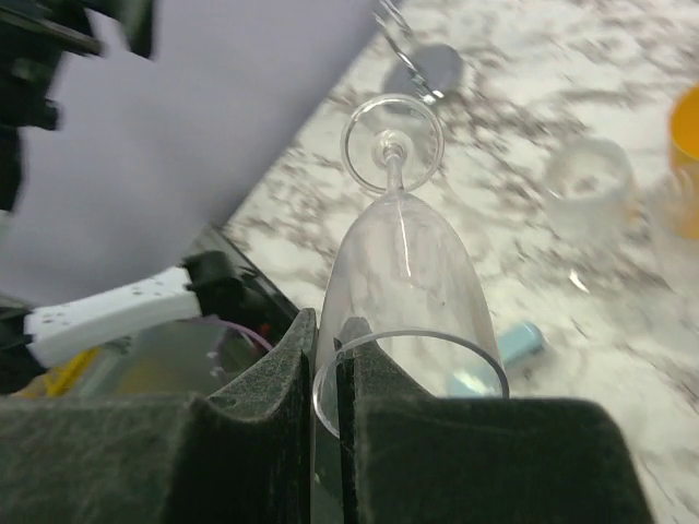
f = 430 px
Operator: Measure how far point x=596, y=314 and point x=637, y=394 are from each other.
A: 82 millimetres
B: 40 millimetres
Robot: A
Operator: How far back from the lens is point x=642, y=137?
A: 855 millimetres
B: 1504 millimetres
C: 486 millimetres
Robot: C
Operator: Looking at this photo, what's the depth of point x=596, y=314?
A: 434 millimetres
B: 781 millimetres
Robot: A
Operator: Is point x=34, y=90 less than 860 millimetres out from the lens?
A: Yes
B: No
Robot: A
